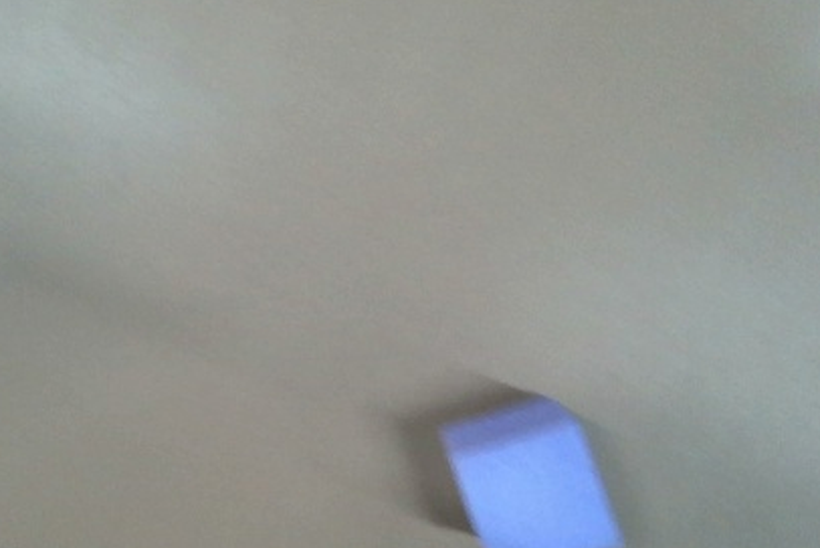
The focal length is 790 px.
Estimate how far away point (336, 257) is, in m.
0.41
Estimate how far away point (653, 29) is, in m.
0.39
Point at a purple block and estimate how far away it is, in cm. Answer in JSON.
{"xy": [528, 478], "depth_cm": 35.5}
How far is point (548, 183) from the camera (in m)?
0.40
